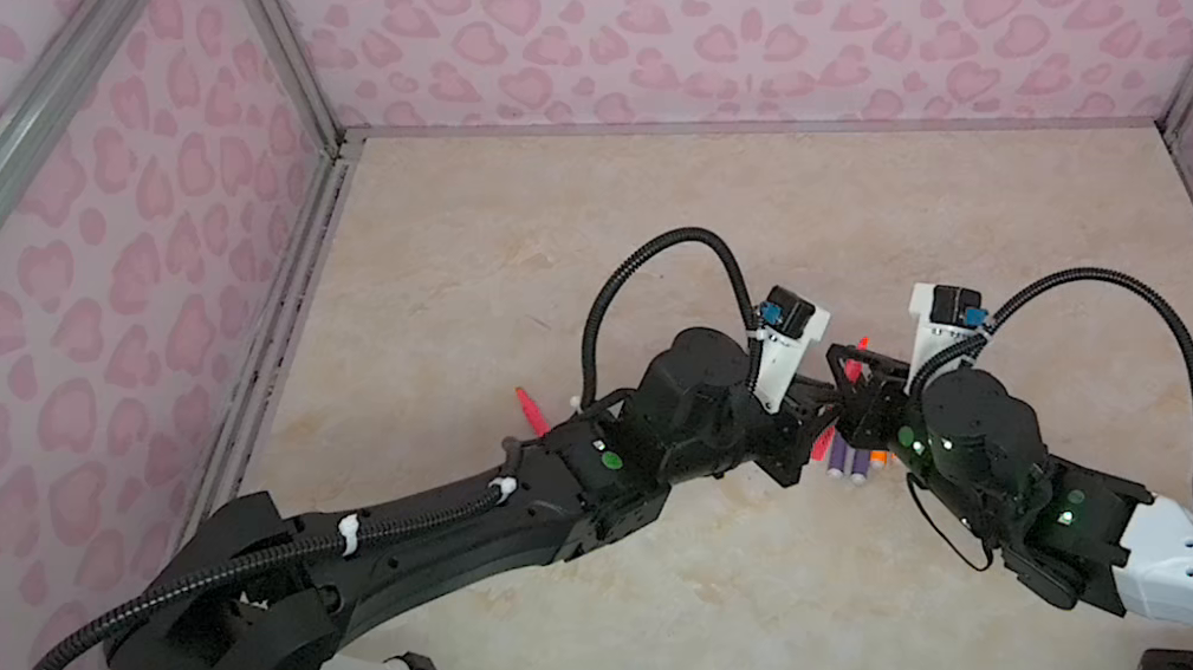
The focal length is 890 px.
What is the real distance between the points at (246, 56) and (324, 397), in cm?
42.8
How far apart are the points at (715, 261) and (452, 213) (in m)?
0.608
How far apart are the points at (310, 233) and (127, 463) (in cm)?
37.5
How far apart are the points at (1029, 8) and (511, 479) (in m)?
0.885
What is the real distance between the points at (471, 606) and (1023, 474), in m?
0.539
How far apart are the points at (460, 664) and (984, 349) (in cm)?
55.2
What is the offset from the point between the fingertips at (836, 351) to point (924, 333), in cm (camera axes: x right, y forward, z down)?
5.6, -8.9, -2.9
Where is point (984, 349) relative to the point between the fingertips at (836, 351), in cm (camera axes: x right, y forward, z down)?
9.7, -10.9, -2.0
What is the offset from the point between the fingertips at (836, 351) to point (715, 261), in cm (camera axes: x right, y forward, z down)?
-10.9, -13.7, -8.9
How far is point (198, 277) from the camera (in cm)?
98.2
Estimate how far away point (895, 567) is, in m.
0.858
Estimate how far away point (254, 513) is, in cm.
45.6
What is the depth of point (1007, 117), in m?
1.267
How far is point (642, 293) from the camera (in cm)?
106.5
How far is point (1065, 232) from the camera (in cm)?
111.5
